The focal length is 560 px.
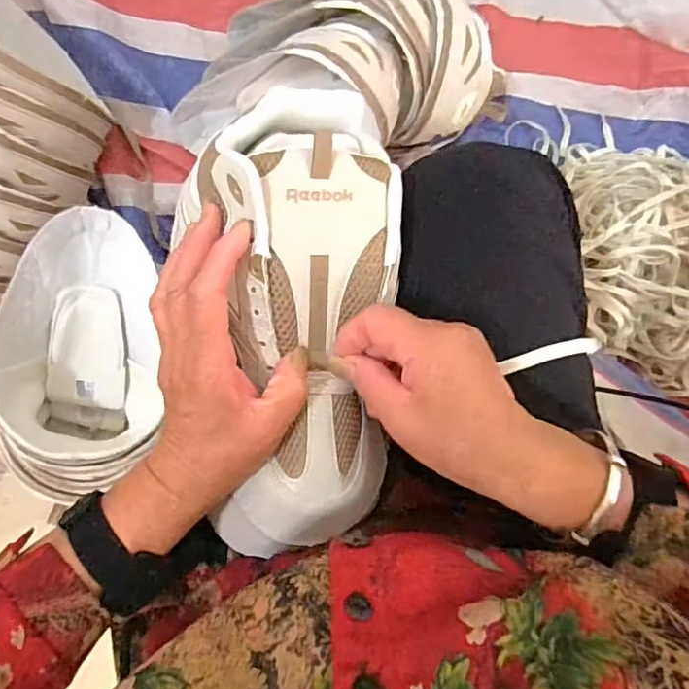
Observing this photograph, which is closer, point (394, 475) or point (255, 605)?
point (255, 605)

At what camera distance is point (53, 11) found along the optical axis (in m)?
0.653

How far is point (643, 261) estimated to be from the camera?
63.3 cm

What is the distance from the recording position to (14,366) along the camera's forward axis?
1.803 ft

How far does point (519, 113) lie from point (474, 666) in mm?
671

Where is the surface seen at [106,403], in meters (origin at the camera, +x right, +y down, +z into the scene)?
(-0.281, 0.070, 0.636)

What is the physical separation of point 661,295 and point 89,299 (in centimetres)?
62.7

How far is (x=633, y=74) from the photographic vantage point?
0.699m

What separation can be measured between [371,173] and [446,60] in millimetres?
323

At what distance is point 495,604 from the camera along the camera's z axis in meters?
0.235

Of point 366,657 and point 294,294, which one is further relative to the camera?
point 294,294

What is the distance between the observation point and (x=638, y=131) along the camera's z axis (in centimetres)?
73.2

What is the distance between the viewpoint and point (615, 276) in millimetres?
634

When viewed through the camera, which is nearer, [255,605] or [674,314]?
[255,605]

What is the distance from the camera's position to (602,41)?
0.705 m

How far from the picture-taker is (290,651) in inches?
8.91

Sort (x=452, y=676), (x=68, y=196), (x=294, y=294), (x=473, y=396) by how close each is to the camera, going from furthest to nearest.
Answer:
(x=68, y=196)
(x=294, y=294)
(x=473, y=396)
(x=452, y=676)

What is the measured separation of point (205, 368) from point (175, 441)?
1.81 inches

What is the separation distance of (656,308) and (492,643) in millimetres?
541

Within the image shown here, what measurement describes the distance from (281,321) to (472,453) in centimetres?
12.6

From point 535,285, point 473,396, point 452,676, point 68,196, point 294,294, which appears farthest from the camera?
point 68,196

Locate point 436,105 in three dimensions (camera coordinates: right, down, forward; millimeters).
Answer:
(96, -254, 599)

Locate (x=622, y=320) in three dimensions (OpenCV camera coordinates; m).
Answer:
(0.294, -0.027, 0.626)
